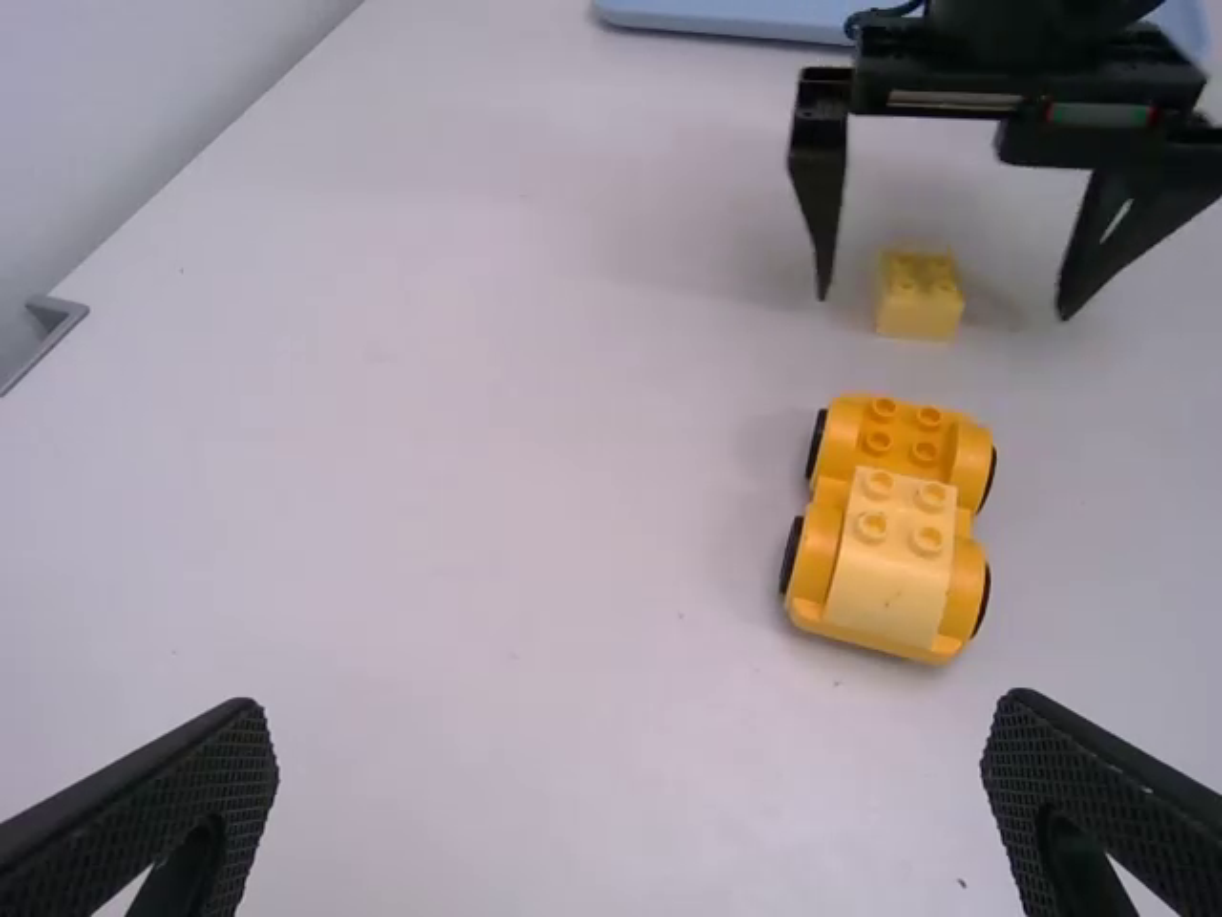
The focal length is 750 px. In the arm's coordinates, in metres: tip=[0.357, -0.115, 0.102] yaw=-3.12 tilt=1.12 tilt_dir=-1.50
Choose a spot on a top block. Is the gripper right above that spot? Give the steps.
Top block: at (892, 575)
Where the gripper would land: (686, 899)
Offset right in the picture ≈ 0.066 m
Offset up in the picture ≈ 0.077 m
Picture right, in the arm's axes = (cos(yaw), sin(yaw)) = (cos(-3.12), sin(-3.12)) = (-1.000, -0.022)
Picture up, in the arm's axes = (-sin(yaw), cos(yaw)) = (0.022, -1.000)
Move = offset right × picture right + offset up × picture up = 0.066 × (-1.000, -0.022) + 0.077 × (0.022, -1.000) = (-0.064, -0.078) m
Target = tip + move = (0.357, -0.115) + (-0.064, -0.078) = (0.293, -0.193) m
Distance to move = √((-0.064)² + (-0.078)²) = 0.101 m
Lined up (within 0.02 m)? 0.101 ≥ 0.02, so no
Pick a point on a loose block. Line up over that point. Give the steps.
Loose block: at (917, 298)
Where the gripper would land: (686, 899)
Offset right in the picture ≈ 0.108 m
Offset up in the picture ≈ 0.213 m
Picture right, in the arm's axes = (cos(yaw), sin(yaw)) = (cos(-3.12), sin(-3.12)) = (-1.000, -0.022)
Picture up, in the arm's axes = (-sin(yaw), cos(yaw)) = (0.022, -1.000)
Move = offset right × picture right + offset up × picture up = 0.108 × (-1.000, -0.022) + 0.213 × (0.022, -1.000) = (-0.103, -0.215) m
Target = tip + move = (0.357, -0.115) + (-0.103, -0.215) = (0.254, -0.330) m
Distance to move = √((-0.103)² + (-0.215)²) = 0.238 m
Lined up already (within 0.02 m)? 0.238 ≥ 0.02, so no
